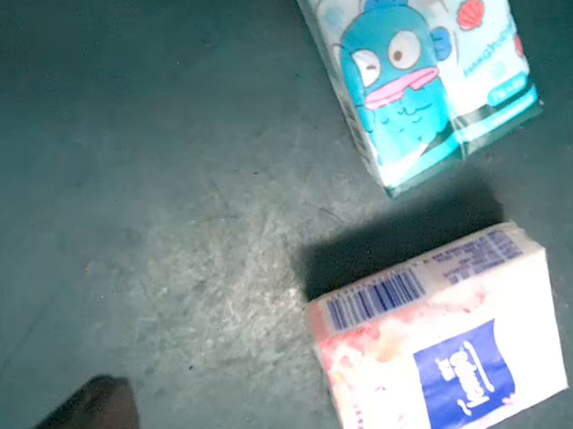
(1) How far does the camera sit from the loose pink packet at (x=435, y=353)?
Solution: The camera is 16.6 cm from the loose pink packet at (x=435, y=353).
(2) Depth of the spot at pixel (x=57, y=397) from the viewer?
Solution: Depth: 18.9 cm.
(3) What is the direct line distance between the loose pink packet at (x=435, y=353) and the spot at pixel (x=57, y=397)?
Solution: approx 11.0 cm
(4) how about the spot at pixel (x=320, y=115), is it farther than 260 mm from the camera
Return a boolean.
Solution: false
